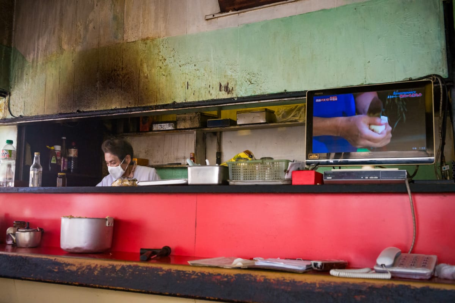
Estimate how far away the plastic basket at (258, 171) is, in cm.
210.5
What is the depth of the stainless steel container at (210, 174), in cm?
221.1
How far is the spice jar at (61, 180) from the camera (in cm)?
331.6
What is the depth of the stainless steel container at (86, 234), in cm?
222.9
